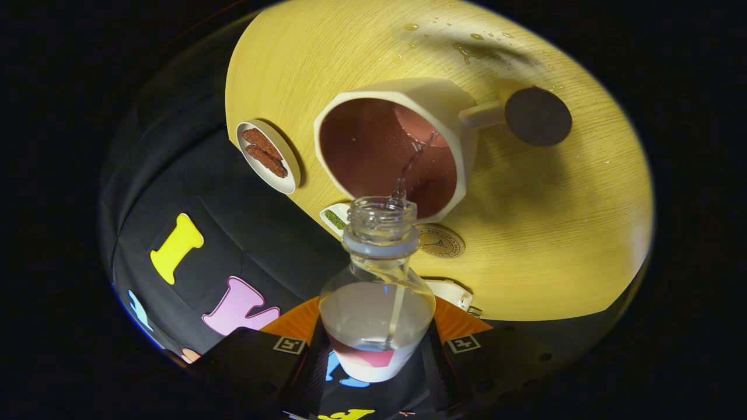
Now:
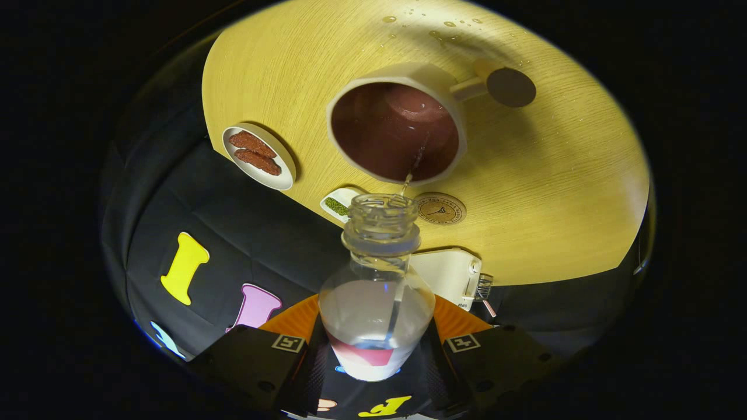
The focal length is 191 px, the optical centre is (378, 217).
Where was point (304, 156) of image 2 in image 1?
[310, 164]
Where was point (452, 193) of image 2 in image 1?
[453, 227]
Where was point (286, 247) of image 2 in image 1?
[280, 249]
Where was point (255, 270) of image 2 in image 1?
[245, 265]
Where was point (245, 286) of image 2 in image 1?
[231, 278]
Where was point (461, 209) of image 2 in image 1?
[460, 244]
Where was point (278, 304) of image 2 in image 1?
[260, 302]
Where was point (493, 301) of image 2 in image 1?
hidden
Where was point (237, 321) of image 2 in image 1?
[216, 310]
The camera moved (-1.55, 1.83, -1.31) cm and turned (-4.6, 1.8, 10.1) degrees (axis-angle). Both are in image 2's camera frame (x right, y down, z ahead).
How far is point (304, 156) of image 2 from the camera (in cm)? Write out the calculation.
Match in image 1: (310, 164)
Lens distortion: too large to triangulate
Depth by eye ≈ 32.0 cm
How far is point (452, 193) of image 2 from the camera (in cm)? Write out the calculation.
Match in image 1: (453, 227)
Lens distortion: small
With the camera's turn undone = (453, 227) rotated by (4.6, -1.8, -10.1) degrees = (446, 199)
Parallax in x = 446 − 452 = -6 px, too small to triangulate
Depth by eye ≈ 27.5 cm
